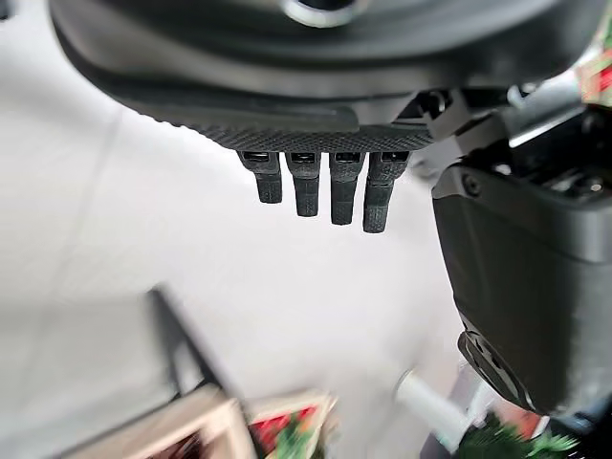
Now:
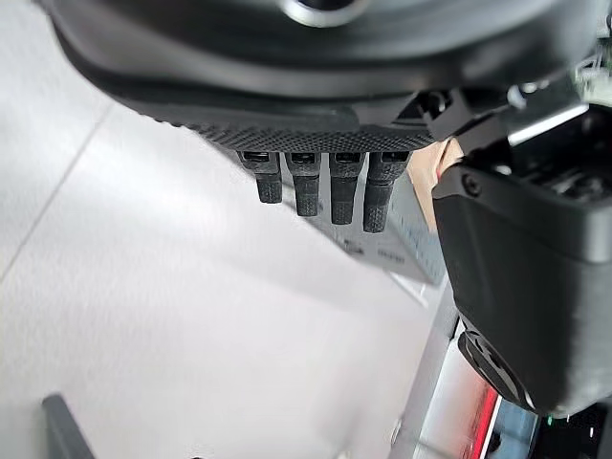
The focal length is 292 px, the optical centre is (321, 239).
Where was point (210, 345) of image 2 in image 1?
[285, 259]
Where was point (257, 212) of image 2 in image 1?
hidden
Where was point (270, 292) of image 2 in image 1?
hidden
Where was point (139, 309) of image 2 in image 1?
[217, 217]
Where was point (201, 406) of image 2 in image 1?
[280, 314]
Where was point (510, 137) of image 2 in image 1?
on the gripper
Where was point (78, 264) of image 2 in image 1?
[158, 167]
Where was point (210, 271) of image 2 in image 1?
hidden
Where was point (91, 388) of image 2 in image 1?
[185, 287]
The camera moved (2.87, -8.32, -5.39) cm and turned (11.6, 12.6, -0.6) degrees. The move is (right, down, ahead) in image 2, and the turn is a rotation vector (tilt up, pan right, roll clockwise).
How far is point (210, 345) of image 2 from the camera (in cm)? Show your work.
In image 1: (285, 259)
Lens distortion: small
Corrected for the turn = (285, 259) rotated by (-11.6, -12.6, 0.6) degrees = (213, 322)
Parallax in y = 322 - 345 = -23 px
Pixels from centre = 322 - 239 = 83 px
Depth = (focal length * move down - pixels from centre * move ahead) / parallax = (292 * (-8.32) - 83 * (-5.39)) / (-23) = (-2429.44 - (-447.37)) / (-23) = -1982.07 / (-23) = 86.2 cm
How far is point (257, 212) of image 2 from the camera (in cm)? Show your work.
In image 1: hidden, so can't triangulate
Depth: about 87.8 cm
